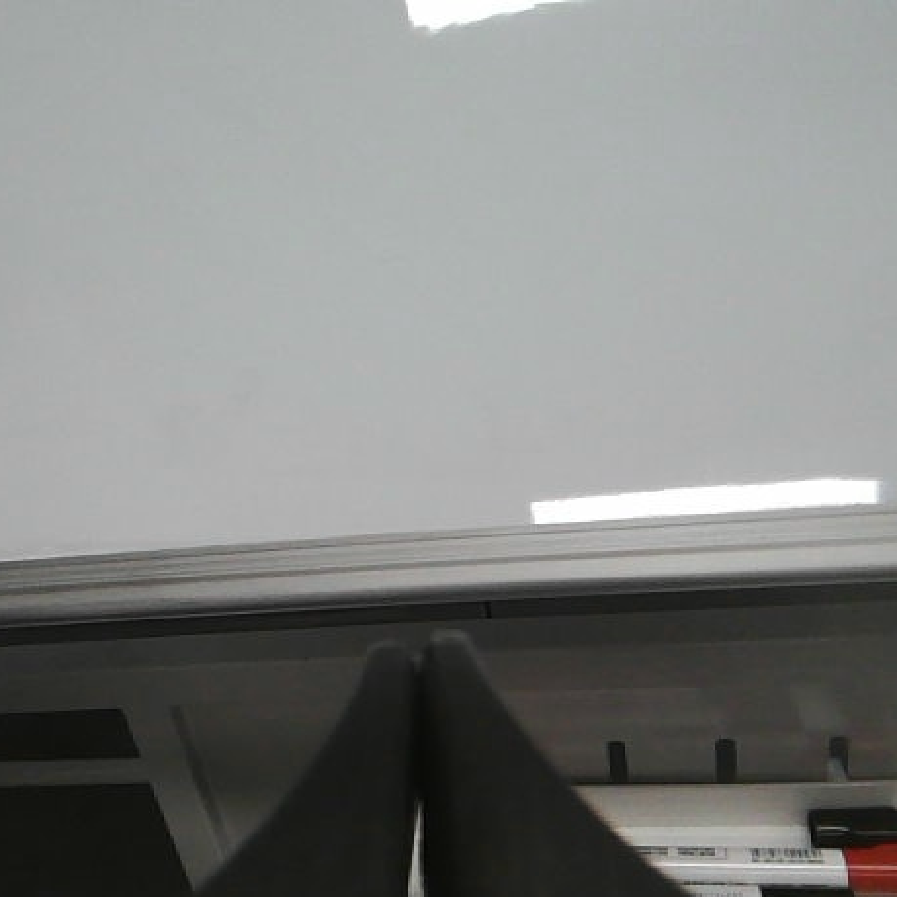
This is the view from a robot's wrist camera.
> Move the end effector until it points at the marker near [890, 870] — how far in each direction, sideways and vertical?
The end effector points straight at the marker near [890, 870] after shifting 16.0 centimetres to the right and 17.8 centimetres down.
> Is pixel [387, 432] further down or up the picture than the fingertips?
In the picture, pixel [387, 432] appears further up.
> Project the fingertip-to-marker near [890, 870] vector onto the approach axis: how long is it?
The marker near [890, 870] lies ahead of the gripper tips, along the gripper axis, by 15.5 centimetres.
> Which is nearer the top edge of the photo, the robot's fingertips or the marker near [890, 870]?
The robot's fingertips are closer to the top edge than the marker near [890, 870].
